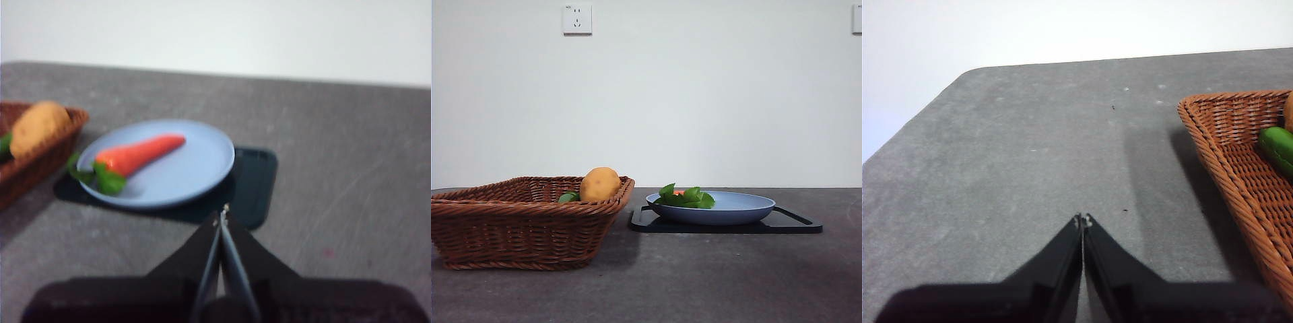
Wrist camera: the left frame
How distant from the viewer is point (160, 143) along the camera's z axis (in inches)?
16.79

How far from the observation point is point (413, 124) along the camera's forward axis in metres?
0.516

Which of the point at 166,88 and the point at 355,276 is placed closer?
the point at 355,276

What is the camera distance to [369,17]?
2.060 ft

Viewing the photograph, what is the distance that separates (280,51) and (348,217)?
0.486 m

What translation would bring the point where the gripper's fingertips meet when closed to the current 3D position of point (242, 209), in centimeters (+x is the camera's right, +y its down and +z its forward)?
(2.4, 2.7, 22.6)

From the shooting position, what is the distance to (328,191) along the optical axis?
377 millimetres

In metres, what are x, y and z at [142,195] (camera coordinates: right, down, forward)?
(-0.095, 0.042, 0.367)

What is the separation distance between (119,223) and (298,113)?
375 millimetres

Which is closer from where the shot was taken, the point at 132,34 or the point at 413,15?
the point at 413,15

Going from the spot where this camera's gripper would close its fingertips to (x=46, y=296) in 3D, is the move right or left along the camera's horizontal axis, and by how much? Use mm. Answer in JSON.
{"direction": "left", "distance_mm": 32}

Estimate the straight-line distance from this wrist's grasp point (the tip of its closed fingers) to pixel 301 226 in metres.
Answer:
0.229

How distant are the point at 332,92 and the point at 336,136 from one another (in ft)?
0.649

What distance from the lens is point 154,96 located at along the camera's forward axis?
649 millimetres

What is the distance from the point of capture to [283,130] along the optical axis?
51.2 cm

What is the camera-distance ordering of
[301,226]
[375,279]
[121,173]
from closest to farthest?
[375,279]
[301,226]
[121,173]

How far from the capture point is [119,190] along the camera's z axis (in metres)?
0.340

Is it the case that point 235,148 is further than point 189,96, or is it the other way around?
point 189,96

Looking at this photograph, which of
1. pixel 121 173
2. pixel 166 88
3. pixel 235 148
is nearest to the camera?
pixel 121 173

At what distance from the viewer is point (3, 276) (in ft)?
0.928

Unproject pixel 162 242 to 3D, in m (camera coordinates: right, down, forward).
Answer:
(-0.060, 0.086, 0.316)

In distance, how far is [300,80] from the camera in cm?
71.9

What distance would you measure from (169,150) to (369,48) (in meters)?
0.506

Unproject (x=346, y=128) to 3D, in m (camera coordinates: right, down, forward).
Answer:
(0.211, -0.053, 0.510)

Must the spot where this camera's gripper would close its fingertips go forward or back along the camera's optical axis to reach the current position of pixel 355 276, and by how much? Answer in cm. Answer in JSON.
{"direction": "forward", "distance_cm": 15.5}

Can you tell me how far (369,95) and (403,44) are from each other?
133 mm

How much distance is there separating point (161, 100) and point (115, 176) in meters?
0.320
